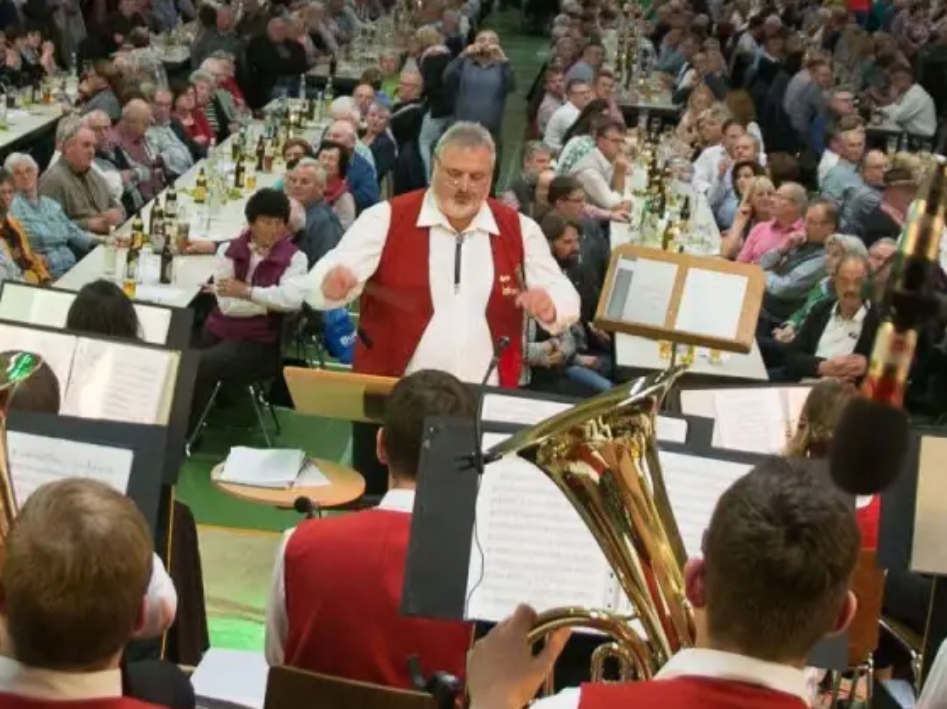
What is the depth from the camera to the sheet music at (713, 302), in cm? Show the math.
Edge pixels: (677, 307), (759, 307)
Actual size parallel to the image plane ~ 31.9 cm
Size in the image = 759 - 677 = 82 px
Focal length ~ 1950 px
Depth = focal length * actual size / size in the image = 1950 * 31.9 / 82 = 758.6 cm
